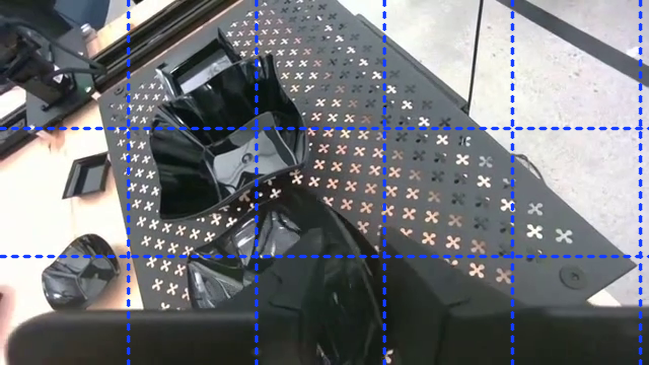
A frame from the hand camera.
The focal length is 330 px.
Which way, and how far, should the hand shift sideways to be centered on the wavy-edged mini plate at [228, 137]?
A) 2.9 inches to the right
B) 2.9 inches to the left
B)
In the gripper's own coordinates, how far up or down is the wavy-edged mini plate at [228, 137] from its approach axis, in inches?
0.3 inches up
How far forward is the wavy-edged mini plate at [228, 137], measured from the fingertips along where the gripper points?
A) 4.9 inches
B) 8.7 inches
A)
